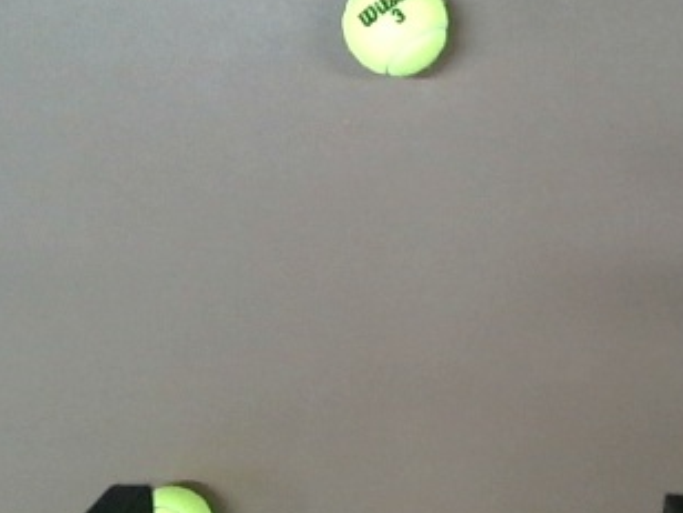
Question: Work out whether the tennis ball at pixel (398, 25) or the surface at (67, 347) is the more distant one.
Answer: The more distant is the surface at (67, 347).

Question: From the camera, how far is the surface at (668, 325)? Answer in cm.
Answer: It's 60.8 cm away.

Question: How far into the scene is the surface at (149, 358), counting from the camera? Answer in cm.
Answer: About 69.3 cm from the camera.

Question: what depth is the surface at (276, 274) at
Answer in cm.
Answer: Depth: 65.7 cm.

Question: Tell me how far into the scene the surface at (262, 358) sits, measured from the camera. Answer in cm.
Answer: Approximately 67.5 cm.

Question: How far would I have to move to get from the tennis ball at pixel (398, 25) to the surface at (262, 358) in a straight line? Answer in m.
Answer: Somewhere around 0.278 m.

